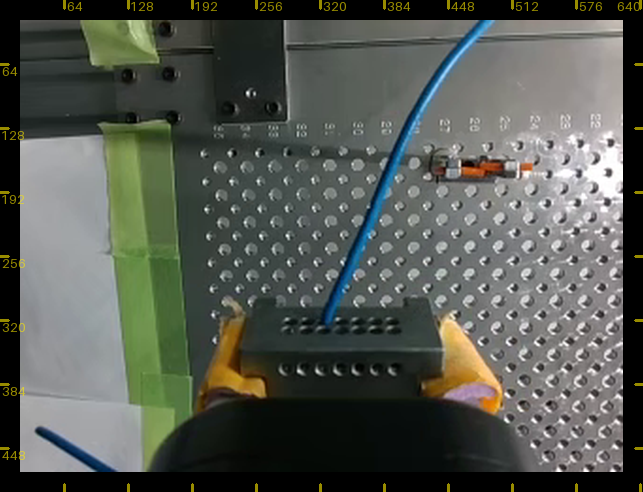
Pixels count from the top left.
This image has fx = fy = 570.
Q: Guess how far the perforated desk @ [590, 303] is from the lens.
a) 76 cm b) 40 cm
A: b)
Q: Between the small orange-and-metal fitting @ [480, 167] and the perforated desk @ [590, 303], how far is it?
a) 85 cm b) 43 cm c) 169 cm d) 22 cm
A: d)
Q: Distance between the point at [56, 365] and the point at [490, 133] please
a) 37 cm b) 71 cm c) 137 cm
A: a)
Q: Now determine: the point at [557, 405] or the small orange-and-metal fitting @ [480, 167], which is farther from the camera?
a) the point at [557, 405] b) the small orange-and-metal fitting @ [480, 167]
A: a)
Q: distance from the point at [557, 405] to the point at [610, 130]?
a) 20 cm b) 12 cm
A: a)
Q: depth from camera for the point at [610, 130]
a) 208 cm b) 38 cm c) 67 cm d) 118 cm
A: b)
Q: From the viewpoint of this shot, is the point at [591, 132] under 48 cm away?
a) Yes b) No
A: a)
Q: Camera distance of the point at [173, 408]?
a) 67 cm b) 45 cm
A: b)
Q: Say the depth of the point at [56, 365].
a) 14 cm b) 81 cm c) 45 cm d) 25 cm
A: c)
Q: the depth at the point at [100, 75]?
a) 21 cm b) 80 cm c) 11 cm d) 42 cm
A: d)
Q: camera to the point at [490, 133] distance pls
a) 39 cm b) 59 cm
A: a)
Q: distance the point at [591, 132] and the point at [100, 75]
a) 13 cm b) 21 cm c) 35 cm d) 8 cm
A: c)
